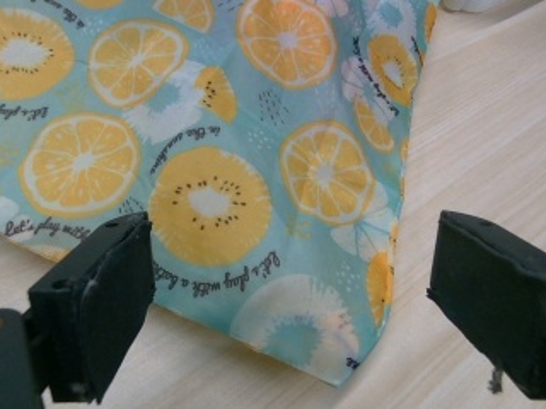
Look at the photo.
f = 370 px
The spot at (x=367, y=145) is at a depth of 21 cm.
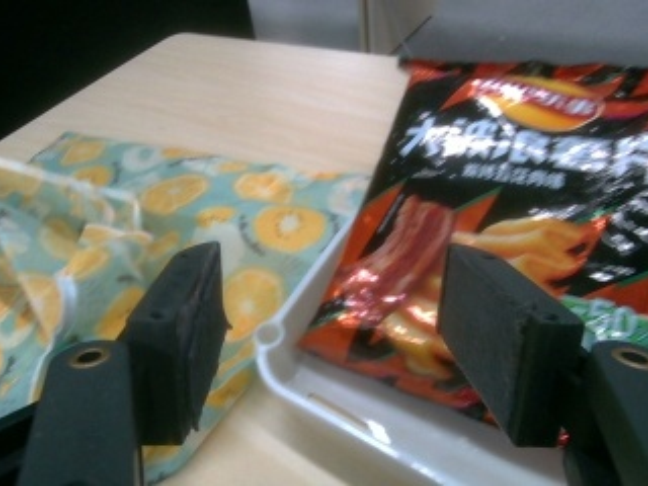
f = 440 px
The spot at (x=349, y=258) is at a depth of 23 cm.
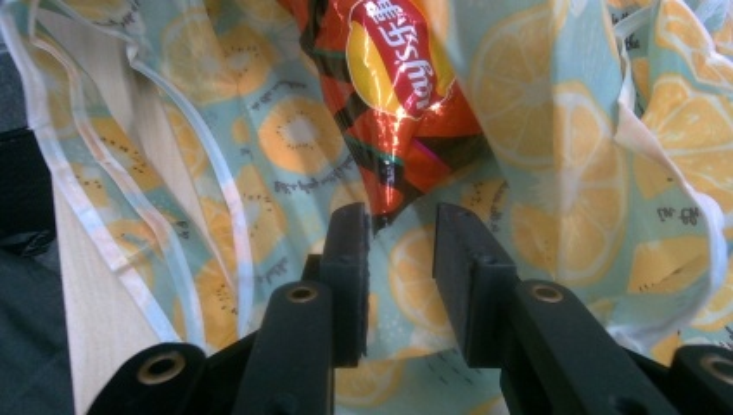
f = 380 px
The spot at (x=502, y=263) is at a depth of 7 cm.
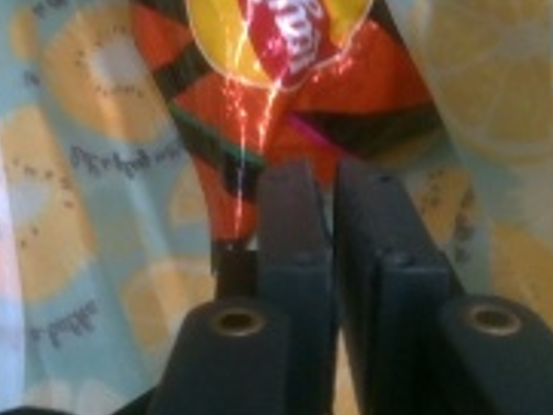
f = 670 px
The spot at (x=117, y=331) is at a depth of 16 cm.
